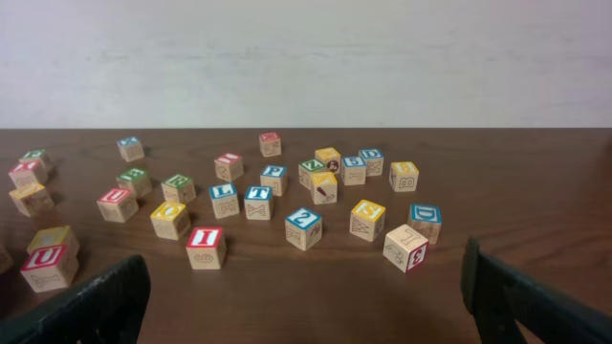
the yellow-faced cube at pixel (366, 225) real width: 1.5 inches
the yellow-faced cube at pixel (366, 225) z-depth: 13.4 inches
